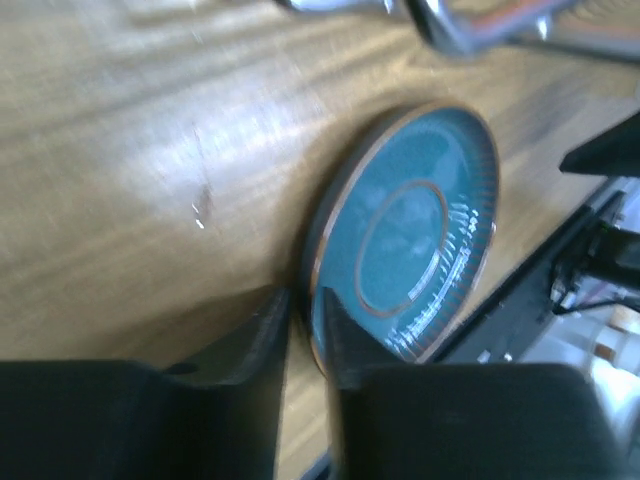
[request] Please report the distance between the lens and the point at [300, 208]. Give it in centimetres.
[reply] approximately 14.5 cm
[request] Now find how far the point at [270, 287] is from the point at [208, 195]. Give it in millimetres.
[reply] approximately 45 mm
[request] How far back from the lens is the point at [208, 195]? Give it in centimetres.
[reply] approximately 11.8 cm
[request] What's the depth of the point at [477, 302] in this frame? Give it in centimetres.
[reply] approximately 29.3 cm
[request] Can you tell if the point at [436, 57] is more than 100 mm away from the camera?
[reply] yes
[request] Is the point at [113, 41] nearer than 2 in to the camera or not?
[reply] no
